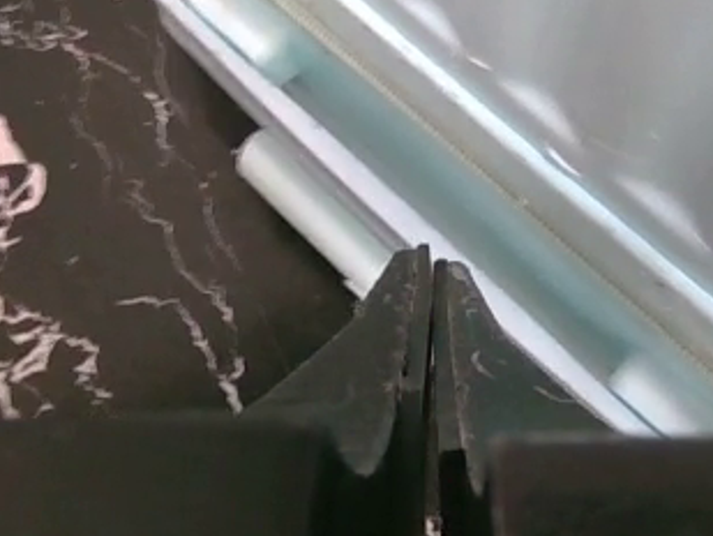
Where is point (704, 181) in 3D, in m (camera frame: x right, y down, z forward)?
(0.056, -0.014, 0.139)

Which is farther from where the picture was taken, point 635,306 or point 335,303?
point 335,303

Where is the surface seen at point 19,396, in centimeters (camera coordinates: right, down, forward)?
(-11.6, 4.4, 33.2)

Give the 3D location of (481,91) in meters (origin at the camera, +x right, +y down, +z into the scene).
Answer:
(0.025, -0.036, 0.180)

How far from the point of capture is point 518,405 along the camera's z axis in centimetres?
8.6

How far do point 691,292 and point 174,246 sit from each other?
222 millimetres

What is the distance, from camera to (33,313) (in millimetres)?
342

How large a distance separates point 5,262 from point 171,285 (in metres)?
0.064

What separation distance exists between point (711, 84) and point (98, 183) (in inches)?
10.90

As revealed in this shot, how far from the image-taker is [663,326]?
0.183m

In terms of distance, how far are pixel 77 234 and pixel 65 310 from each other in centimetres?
2.9

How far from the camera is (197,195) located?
350 millimetres

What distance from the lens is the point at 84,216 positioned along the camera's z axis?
1.157ft

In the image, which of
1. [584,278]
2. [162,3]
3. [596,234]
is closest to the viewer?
[596,234]

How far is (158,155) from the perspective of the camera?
1.173ft

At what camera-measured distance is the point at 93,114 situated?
367 millimetres

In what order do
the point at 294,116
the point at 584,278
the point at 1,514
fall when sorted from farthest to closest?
the point at 294,116
the point at 584,278
the point at 1,514

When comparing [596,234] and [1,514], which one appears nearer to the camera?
[1,514]

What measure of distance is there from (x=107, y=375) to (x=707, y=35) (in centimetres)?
26.1

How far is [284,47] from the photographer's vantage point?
0.258m

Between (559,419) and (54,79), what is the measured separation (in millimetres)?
336

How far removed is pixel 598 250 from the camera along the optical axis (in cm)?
18.1

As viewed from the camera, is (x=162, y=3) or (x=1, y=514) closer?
(x=1, y=514)
